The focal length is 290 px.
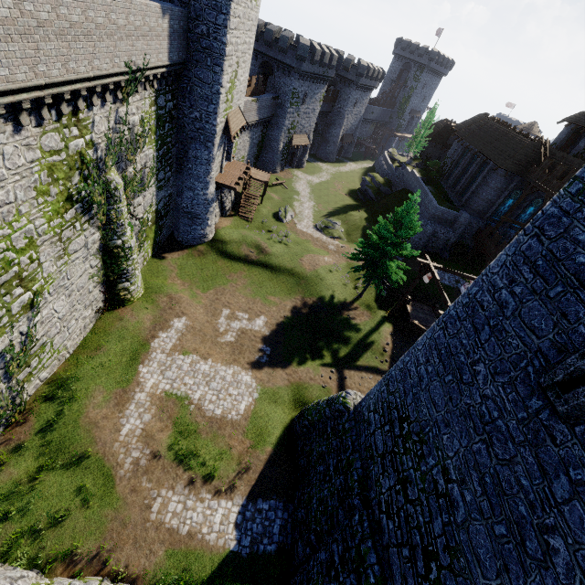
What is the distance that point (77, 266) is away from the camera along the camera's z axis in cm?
1523

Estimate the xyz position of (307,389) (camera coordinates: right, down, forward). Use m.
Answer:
(1.04, 6.71, 20.16)

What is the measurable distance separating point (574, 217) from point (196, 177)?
954 inches

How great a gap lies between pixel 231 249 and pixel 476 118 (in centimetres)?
4759

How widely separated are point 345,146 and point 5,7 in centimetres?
6684

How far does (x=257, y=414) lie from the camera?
58.1ft

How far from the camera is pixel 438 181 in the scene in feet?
148

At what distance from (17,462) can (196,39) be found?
25.2 metres

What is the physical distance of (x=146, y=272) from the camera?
930 inches

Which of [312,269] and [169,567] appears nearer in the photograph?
[169,567]

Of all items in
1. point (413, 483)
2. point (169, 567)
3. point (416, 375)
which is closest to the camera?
point (413, 483)

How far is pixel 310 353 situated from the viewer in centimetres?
2320

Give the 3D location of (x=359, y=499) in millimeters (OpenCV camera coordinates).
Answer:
(2487, 7664, 10828)

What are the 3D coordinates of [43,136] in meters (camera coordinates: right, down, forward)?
(-9.31, -5.82, 10.93)

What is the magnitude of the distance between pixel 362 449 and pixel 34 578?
12.6 m

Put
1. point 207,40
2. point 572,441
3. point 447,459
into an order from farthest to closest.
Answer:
1. point 207,40
2. point 447,459
3. point 572,441

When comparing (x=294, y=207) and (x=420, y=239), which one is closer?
(x=420, y=239)

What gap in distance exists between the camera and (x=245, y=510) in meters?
13.8

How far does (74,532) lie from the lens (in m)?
11.6

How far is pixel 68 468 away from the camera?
13.1 metres

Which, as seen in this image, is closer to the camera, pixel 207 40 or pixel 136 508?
pixel 136 508

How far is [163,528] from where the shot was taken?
1249 centimetres

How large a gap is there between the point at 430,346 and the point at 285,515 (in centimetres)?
1111
